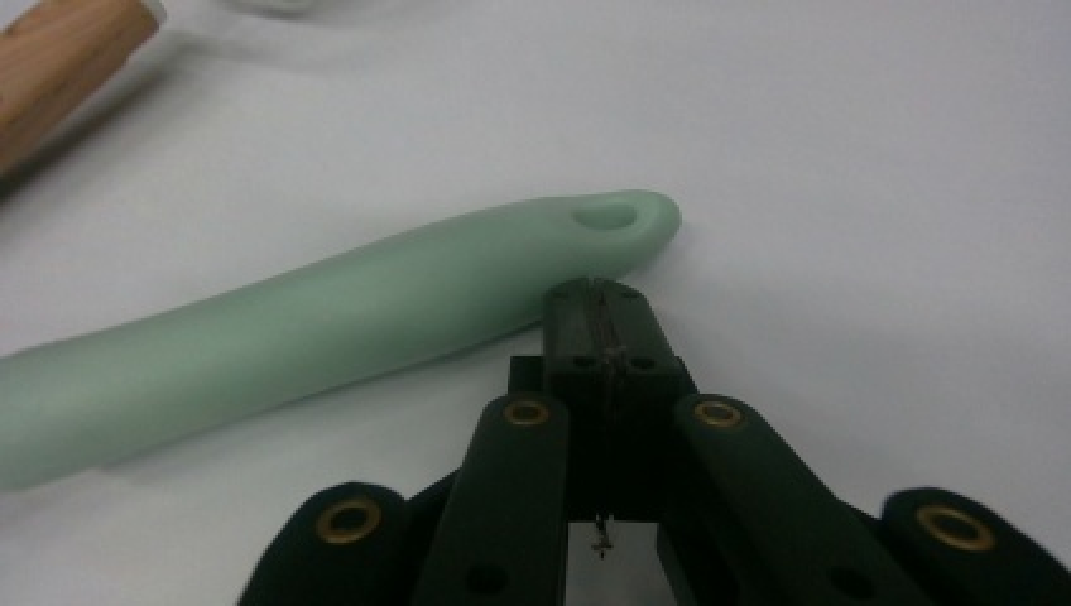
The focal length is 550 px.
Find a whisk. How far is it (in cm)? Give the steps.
Position in the image: (314, 319)
Edge pixels: (313, 263), (350, 381)
Size in pixels = sqrt((350 - 313)^2 + (381 - 263)^2) = 124 px
Physical size ≈ 2.5 cm
Depth = focal length * physical size / size in pixels = 550 * 2.5 / 124 = 11.1 cm
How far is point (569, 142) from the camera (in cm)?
14.5
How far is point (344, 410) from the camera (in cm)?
11.4
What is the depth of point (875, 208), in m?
0.14
